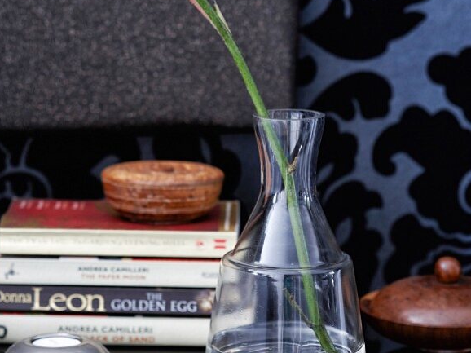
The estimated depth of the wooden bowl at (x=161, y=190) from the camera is 132 centimetres.
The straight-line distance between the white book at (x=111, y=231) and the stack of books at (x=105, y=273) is 4 centimetres.
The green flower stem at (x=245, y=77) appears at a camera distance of 110 centimetres.
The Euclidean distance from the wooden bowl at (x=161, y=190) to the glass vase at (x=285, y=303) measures 23 centimetres.
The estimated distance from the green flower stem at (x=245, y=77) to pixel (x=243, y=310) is 18 centimetres.
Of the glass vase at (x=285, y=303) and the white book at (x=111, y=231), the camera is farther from the white book.
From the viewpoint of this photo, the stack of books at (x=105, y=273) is 129 centimetres away.
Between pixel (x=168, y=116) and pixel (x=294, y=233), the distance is 34 centimetres.
